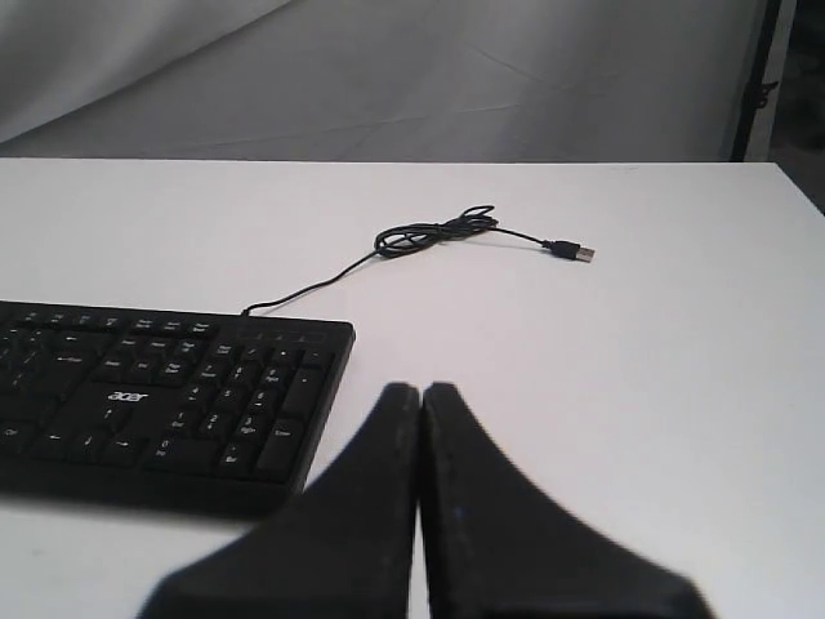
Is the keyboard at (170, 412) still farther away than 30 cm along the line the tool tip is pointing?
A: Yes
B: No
B
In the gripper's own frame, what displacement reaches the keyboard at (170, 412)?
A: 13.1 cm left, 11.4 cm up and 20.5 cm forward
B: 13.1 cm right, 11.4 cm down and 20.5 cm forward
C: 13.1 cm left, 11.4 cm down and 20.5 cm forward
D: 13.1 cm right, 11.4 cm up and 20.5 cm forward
C
